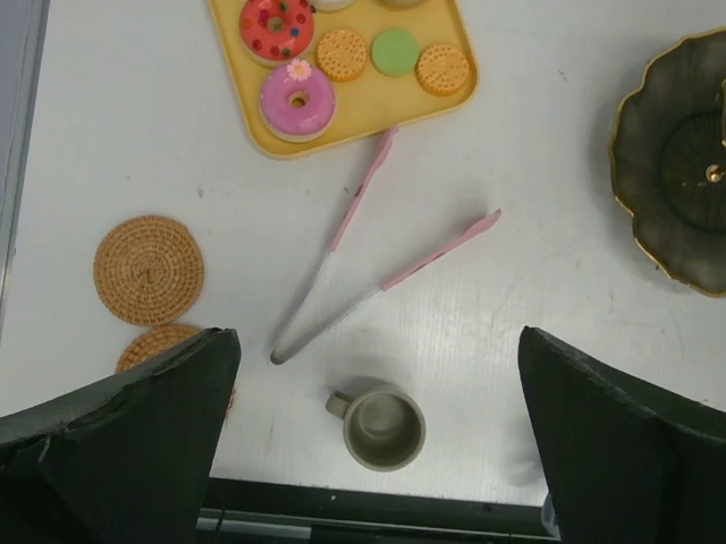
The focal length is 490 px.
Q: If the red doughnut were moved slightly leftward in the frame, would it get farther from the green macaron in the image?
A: yes
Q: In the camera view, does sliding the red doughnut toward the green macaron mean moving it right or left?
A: right
